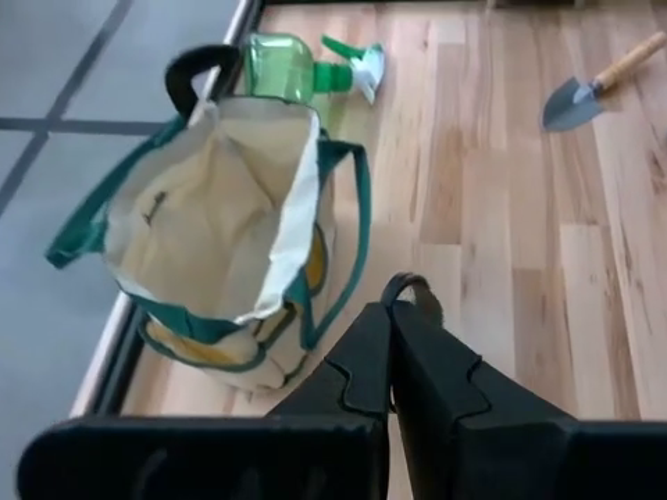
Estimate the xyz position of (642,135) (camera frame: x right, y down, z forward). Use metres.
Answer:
(0.323, -0.120, 0.457)

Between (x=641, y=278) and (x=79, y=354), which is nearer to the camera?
(x=641, y=278)

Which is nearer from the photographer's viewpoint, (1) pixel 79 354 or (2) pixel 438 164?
(2) pixel 438 164

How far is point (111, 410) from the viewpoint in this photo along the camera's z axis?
38.2 centimetres

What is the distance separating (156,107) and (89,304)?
885mm

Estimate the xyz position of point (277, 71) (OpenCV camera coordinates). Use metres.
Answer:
(-0.059, -0.190, 0.482)

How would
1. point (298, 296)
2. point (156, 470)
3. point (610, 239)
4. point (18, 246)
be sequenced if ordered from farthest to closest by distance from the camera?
point (18, 246) > point (610, 239) > point (298, 296) > point (156, 470)

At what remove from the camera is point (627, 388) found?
340 millimetres

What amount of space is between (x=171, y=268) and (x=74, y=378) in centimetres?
124.6

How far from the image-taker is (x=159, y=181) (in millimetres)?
336

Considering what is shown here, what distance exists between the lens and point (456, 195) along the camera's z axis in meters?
0.45

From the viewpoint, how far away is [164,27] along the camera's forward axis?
2186 millimetres

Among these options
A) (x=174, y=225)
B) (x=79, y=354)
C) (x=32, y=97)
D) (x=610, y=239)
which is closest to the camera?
(x=174, y=225)

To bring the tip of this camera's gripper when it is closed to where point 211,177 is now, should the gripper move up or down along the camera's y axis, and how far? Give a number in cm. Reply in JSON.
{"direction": "up", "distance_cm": 8.0}

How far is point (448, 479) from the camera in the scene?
6.4cm

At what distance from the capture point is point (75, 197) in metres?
1.71

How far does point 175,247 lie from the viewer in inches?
14.16

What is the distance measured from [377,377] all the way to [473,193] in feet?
1.35

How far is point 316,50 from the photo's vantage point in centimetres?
59.6

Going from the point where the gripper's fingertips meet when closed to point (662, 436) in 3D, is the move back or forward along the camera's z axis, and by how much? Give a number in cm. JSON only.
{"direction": "back", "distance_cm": 7.6}

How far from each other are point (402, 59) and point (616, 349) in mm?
410

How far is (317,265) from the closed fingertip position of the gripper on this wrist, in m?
0.21

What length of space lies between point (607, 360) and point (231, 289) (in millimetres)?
331

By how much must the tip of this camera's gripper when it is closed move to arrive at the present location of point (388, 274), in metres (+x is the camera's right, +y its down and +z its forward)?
(0.038, 0.002, 0.309)

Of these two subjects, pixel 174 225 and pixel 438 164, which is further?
pixel 438 164

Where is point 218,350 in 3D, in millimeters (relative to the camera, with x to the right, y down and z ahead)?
(-68, 60, 268)

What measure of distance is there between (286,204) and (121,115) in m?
1.88
